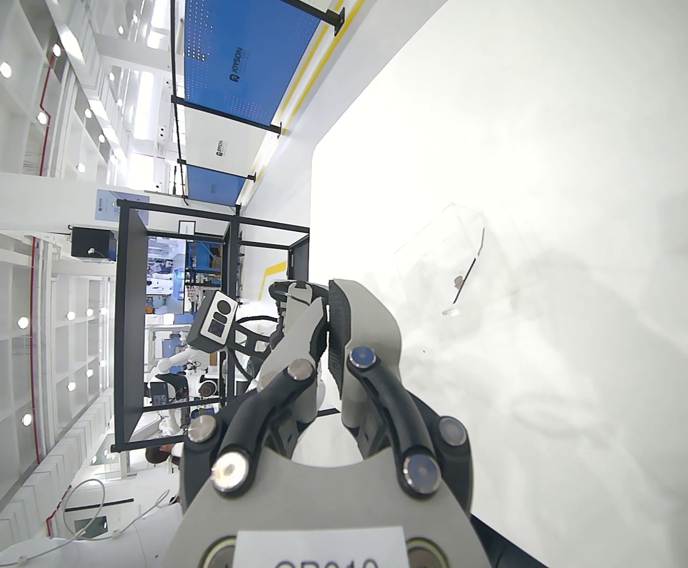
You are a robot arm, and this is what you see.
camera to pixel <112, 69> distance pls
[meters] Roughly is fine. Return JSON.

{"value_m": 3.8}

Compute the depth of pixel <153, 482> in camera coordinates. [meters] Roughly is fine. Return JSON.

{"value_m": 3.7}

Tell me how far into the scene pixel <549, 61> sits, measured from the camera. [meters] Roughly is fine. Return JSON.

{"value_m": 0.2}

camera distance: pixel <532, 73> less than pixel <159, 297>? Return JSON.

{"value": true}

